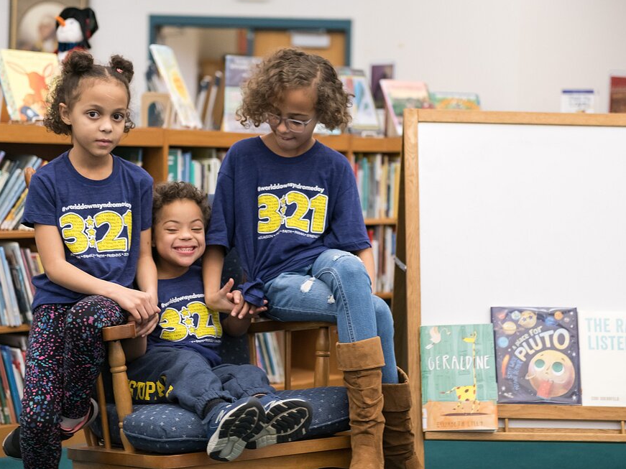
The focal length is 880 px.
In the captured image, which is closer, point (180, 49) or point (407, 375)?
point (407, 375)

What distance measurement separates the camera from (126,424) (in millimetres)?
1945

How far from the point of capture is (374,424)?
2038 mm

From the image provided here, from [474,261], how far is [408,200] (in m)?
0.26

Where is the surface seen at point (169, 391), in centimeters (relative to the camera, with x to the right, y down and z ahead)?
(-34, 37, 209)

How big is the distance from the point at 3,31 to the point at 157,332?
6062 mm

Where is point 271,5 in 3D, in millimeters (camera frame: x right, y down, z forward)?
(-376, -2070, 7968)

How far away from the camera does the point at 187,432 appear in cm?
190

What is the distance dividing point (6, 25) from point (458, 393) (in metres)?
6.38

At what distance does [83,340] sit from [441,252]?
1.04 metres

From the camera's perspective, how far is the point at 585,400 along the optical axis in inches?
95.1

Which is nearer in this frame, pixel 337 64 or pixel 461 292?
pixel 461 292

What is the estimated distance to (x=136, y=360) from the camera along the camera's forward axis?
217cm

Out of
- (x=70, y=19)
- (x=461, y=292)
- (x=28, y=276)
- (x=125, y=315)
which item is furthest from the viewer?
(x=70, y=19)

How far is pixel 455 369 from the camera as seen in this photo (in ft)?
7.86

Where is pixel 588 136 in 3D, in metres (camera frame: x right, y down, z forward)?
(0.78, -0.28, 2.51)

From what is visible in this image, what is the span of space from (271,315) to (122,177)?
52 cm

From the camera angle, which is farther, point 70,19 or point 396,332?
point 70,19

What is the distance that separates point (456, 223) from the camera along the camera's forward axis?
247 cm

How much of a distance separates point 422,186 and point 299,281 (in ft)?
1.60

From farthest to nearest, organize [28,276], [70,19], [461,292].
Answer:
[70,19] > [28,276] > [461,292]

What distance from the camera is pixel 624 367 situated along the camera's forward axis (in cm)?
244

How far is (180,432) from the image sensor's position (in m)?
1.90
